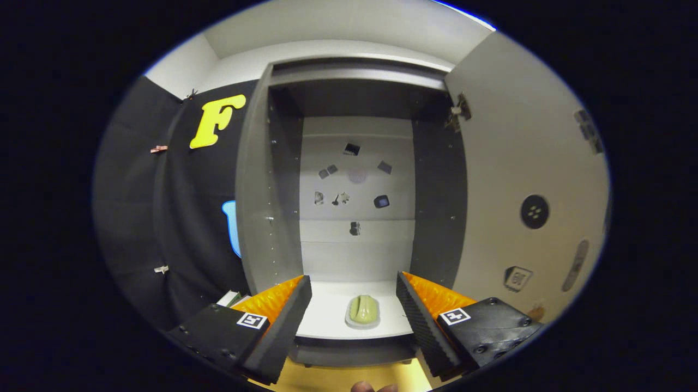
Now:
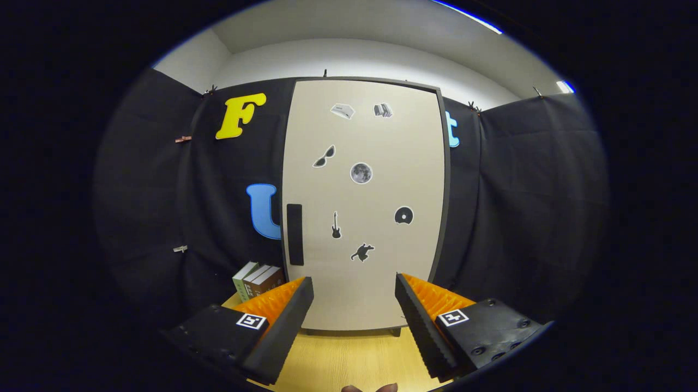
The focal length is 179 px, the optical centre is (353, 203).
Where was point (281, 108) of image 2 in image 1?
hidden
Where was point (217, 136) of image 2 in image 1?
[191, 145]
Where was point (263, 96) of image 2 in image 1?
[242, 97]
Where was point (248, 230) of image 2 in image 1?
[226, 252]
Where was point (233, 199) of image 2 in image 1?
[208, 217]
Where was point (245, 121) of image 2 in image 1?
[221, 126]
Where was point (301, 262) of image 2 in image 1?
hidden
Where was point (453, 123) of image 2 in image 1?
hidden
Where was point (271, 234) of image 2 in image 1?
hidden
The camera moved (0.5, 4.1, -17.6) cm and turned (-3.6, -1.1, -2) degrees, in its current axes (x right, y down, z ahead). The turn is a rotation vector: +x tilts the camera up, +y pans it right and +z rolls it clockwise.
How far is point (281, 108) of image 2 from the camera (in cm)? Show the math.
In image 1: hidden, so can't triangulate
Estimated depth ≈ 74.9 cm
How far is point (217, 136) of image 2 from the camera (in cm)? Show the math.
In image 1: (191, 145)
Lens distortion: too large to triangulate
Estimated depth ≈ 71.8 cm
